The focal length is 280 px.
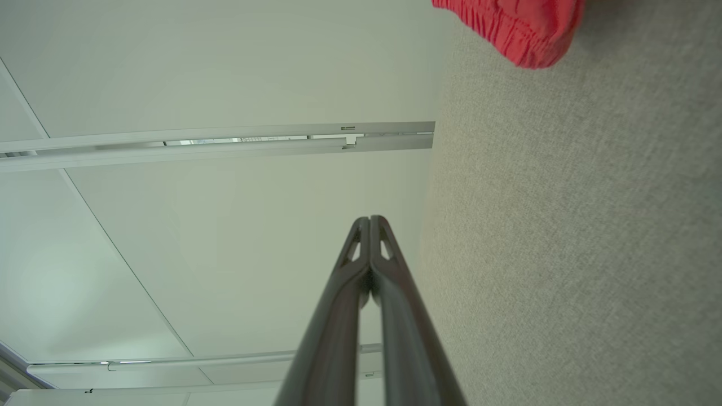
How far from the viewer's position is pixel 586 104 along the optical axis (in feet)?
0.465

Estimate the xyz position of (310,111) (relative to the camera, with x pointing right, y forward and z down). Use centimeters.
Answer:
(-11.7, 64.9, -21.2)

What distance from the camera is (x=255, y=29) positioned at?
0.547 metres

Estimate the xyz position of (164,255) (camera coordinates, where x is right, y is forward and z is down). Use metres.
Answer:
(-0.610, 0.846, 0.166)

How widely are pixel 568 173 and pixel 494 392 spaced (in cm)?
20.9

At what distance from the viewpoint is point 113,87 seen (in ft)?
1.929

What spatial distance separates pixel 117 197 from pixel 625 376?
0.992 meters

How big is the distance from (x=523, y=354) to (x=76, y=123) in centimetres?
94.5

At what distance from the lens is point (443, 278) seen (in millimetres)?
362

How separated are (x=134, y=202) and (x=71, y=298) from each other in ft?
1.780

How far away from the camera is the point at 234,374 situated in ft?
4.128

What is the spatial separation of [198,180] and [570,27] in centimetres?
79.3

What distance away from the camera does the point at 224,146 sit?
66.8 cm

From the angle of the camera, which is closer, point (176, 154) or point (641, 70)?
point (641, 70)

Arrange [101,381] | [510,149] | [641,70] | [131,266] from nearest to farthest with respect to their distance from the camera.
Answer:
1. [641,70]
2. [510,149]
3. [131,266]
4. [101,381]

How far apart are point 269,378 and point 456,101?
148.9cm

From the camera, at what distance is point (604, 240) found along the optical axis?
136 millimetres

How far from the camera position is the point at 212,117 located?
25.13 inches

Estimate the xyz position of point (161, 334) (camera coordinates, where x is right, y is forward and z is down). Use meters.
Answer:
(-0.784, 1.059, 0.523)

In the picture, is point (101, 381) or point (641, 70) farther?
point (101, 381)

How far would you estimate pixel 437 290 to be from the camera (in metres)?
0.388

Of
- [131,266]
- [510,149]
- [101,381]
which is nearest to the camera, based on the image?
[510,149]
